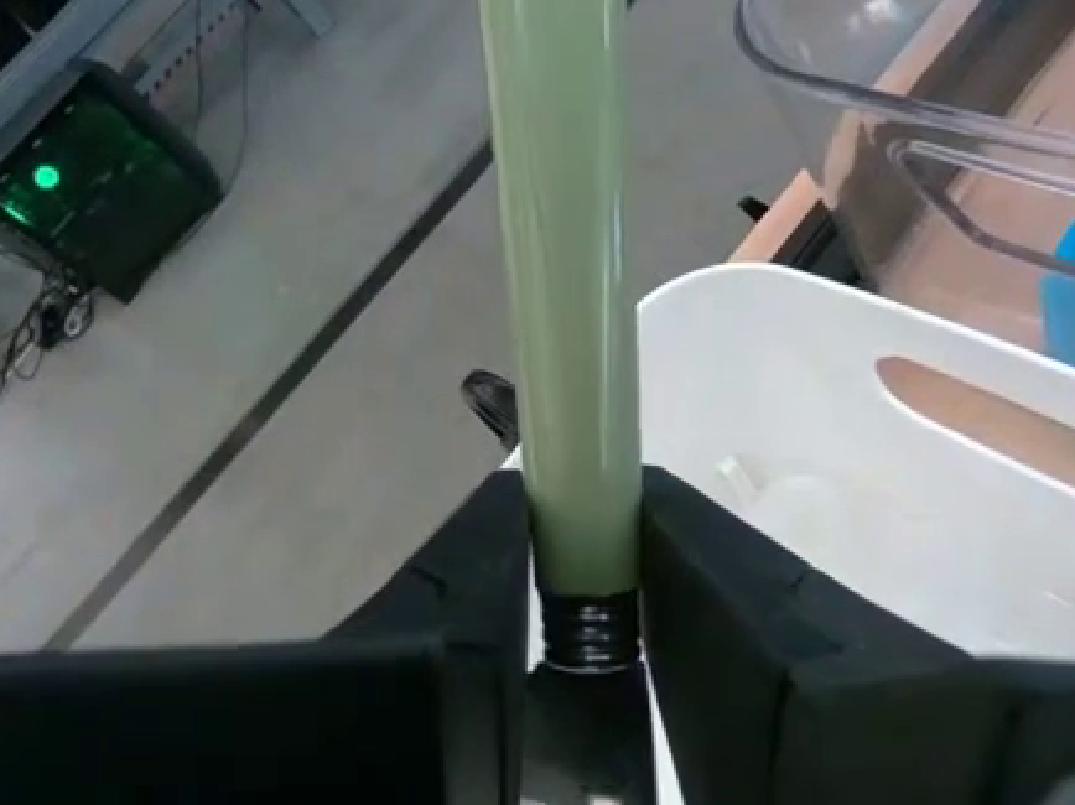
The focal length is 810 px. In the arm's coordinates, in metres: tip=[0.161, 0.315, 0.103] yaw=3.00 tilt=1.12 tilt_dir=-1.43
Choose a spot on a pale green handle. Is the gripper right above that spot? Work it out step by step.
Pale green handle: pixel (558, 239)
Spot straight below the gripper: (594, 507)
Gap right in the image ≈ 0.016 m, ignoring height (the point only appears left of the landing spot because of the viewpoint)
Gap up in the image ≈ 0.006 m
Image right, in the arm's axes = (cos(yaw), sin(yaw)) = (cos(3.00), sin(3.00)) = (-0.990, 0.141)
Image up, in the arm's axes = (-sin(yaw), cos(yaw)) = (-0.141, -0.990)
Move = gap right · image right + gap up · image up = 0.016 · (-0.990, 0.141) + 0.006 · (-0.141, -0.990) = (-0.017, -0.004) m
Goal = tip + move = (0.161, 0.315) + (-0.017, -0.004) = (0.144, 0.311) m
Length of the move = √((-0.017)² + (-0.004)²) = 0.017 m
Lined up (within 0.02 m)? 0.017 < 0.02, so yes
